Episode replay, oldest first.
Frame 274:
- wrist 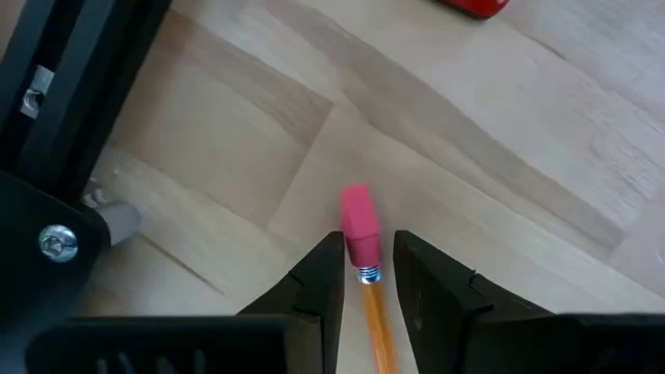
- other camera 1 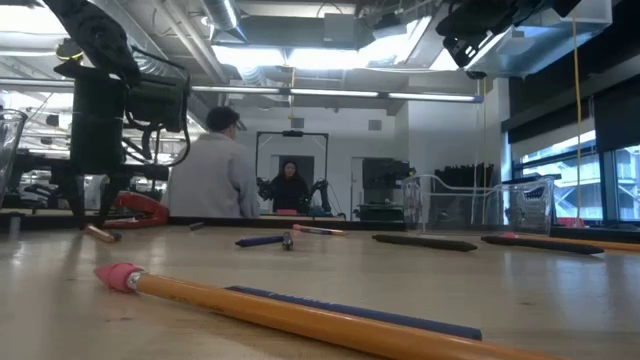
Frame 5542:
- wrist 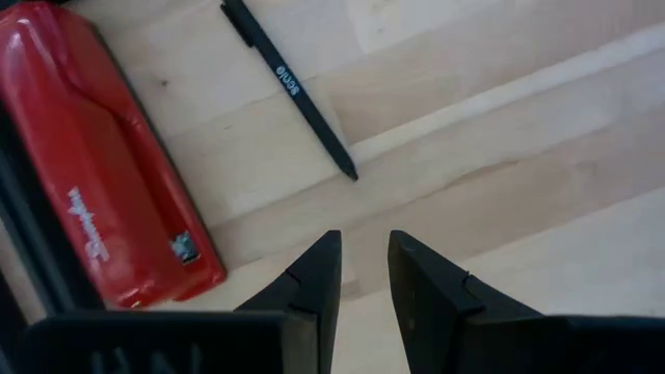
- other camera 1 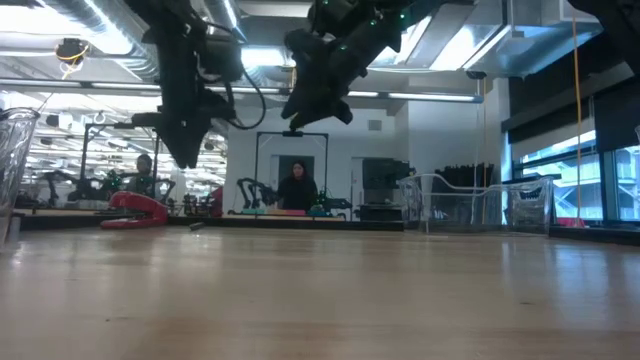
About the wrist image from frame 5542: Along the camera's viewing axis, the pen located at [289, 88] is 20.3 centimetres out.
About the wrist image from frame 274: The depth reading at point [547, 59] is 10.3 centimetres.
